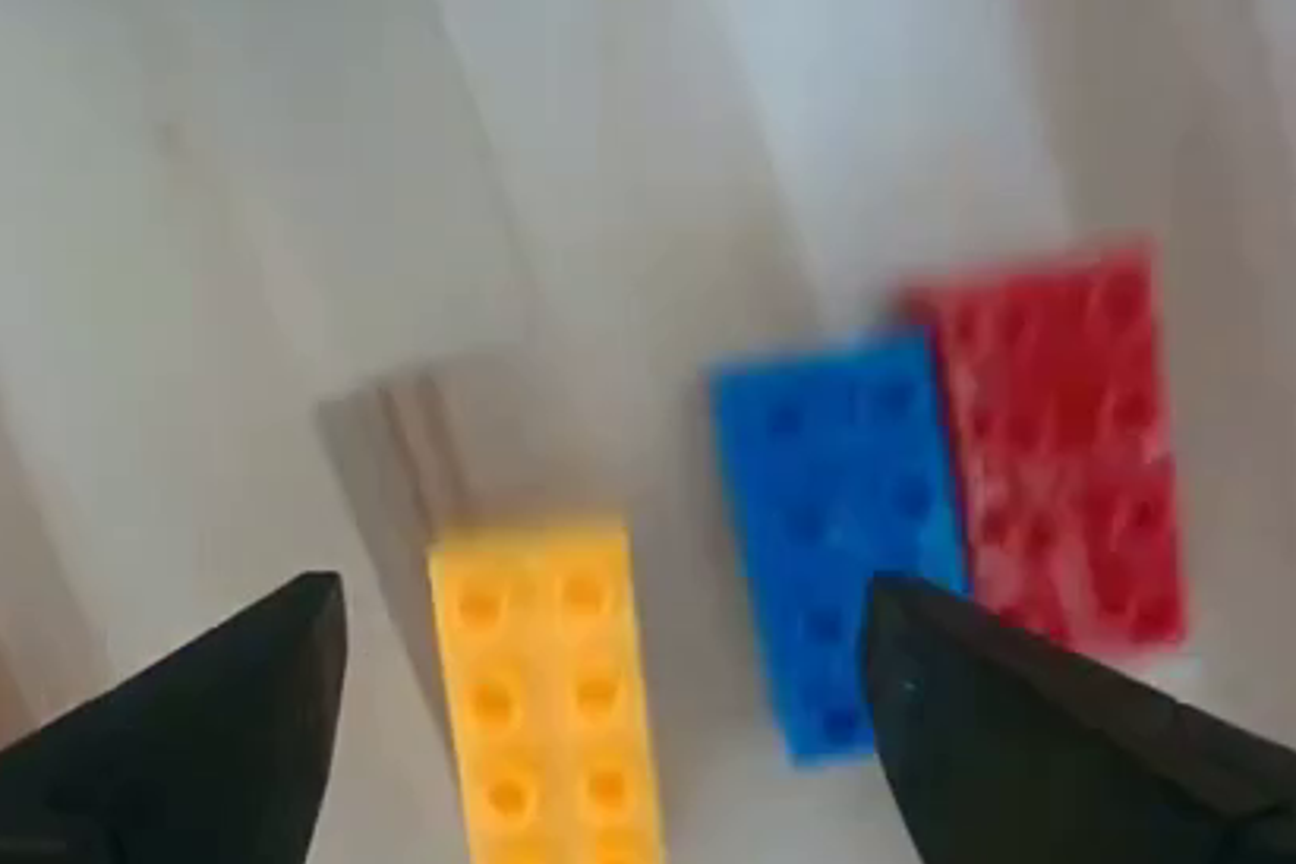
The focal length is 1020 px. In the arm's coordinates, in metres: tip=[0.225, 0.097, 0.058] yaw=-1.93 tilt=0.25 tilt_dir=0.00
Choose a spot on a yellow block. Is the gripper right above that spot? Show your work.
Yellow block: pixel (534, 594)
Where the gripper would land: (607, 526)
Error right in the image ≈ -0.011 m
Error up in the image ≈ -0.011 m
Image right, in the arm's axes = (cos(yaw), sin(yaw)) = (cos(-1.93), sin(-1.93)) = (-0.352, -0.936)
Image up, in the arm's axes = (-sin(yaw), cos(yaw)) = (0.936, -0.352)
Move = error right * image right + error up * image up = -0.011 * (-0.352, -0.936) + (-0.011) * (0.936, -0.352) = (-0.006, 0.014) m
Target = tip + move = (0.225, 0.097) + (-0.006, 0.014) = (0.219, 0.111) m
Distance to move = sqrt((-0.006)^2 + 0.014^2) = 0.015 m
Lined up (within 0.02 m)? 0.015 < 0.02, so yes
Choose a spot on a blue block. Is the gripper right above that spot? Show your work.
Blue block: pixel (827, 420)
Where the gripper would land: (607, 526)
Error right in the image ≈ 0.033 m
Error up in the image ≈ 0.017 m
Image right, in the arm's axes = (cos(yaw), sin(yaw)) = (cos(-1.93), sin(-1.93)) = (-0.352, -0.936)
Image up, in the arm's axes = (-sin(yaw), cos(yaw)) = (0.936, -0.352)
Move = error right * image right + error up * image up = 0.033 * (-0.352, -0.936) + 0.017 * (0.936, -0.352) = (0.004, -0.037) m
Target = tip + move = (0.225, 0.097) + (0.004, -0.037) = (0.229, 0.060) m
Distance to move = sqrt(0.004^2 + (-0.037)^2) = 0.037 m
Lined up (within 0.02 m)? 0.037 >= 0.02, so no
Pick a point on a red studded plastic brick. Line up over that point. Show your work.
Red studded plastic brick: pixel (1045, 326)
Where the gripper would land: (607, 526)
Error right in the image ≈ 0.064 m
Error up in the image ≈ 0.032 m
Image right, in the arm's axes = (cos(yaw), sin(yaw)) = (cos(-1.93), sin(-1.93)) = (-0.352, -0.936)
Image up, in the arm's axes = (-sin(yaw), cos(yaw)) = (0.936, -0.352)
Move = error right * image right + error up * image up = 0.064 * (-0.352, -0.936) + 0.032 * (0.936, -0.352) = (0.007, -0.071) m
Target = tip + move = (0.225, 0.097) + (0.007, -0.071) = (0.232, 0.026) m
Distance to move = sqrt(0.007^2 + (-0.071)^2) = 0.071 m
Lined up already (within 0.02 m)? 0.071 >= 0.02, so no
